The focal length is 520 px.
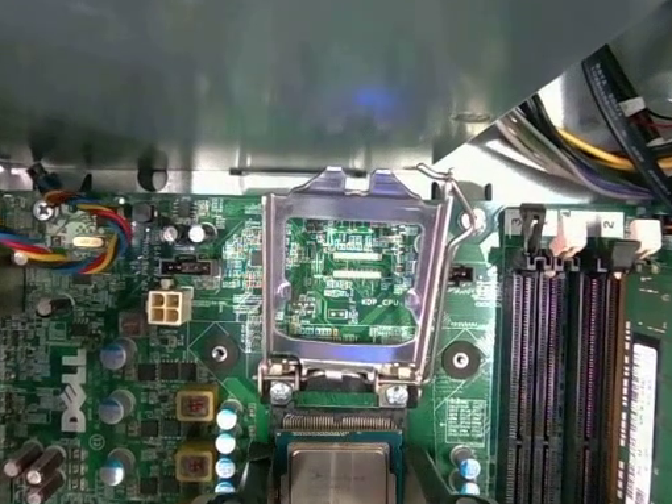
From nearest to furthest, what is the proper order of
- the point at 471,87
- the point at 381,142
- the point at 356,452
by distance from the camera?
1. the point at 471,87
2. the point at 381,142
3. the point at 356,452

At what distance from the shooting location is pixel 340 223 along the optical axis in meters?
0.162

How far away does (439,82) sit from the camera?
0.076m

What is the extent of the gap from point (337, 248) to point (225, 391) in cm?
5.7

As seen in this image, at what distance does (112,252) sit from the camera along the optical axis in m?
0.121

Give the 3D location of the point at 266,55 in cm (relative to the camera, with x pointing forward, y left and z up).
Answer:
(6.6, 0.9, 2.5)

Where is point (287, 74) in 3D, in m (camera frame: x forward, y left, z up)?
(0.073, 0.007, 0.025)

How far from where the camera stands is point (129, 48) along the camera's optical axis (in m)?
0.064

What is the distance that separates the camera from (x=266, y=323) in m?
0.156

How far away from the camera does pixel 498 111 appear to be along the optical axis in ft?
0.297

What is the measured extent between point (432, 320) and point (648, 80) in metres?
0.111

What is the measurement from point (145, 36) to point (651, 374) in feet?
0.478

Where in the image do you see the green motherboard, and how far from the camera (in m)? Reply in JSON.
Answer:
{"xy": [152, 358], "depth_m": 0.161}

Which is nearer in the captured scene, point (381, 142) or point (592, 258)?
point (381, 142)

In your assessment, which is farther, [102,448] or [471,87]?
[102,448]

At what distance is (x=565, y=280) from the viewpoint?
162 mm

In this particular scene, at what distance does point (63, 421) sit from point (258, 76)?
13.9 cm

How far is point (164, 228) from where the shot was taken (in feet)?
0.523

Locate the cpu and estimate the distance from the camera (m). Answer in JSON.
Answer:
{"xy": [339, 496], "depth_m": 0.146}
